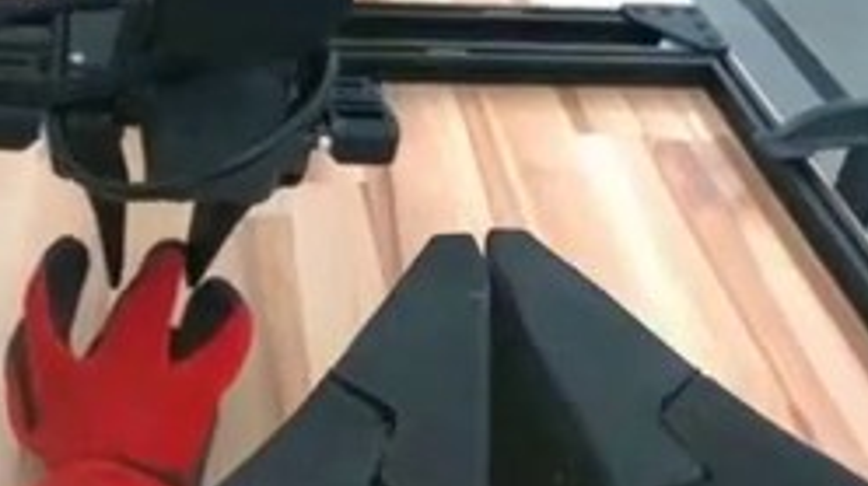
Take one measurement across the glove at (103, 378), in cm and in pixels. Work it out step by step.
Real size ≈ 9.0 cm
Endpoints: (7, 375), (231, 383)
Size in the image = sqrt((231 - 7)^2 + (383 - 375)^2) = 224 px
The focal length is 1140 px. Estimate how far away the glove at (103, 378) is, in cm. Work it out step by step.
Distance from the camera = focal length * real size / size in the image = 1140 * 9.0 / 224 = 45.8 cm
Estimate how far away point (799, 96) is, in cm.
246.8
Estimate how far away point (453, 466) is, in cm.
6.2
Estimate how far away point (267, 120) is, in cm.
39.9
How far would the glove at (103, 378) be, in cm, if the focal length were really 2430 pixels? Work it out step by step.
Distance from the camera = focal length * real size / size in the image = 2430 * 9.0 / 224 = 97.6 cm
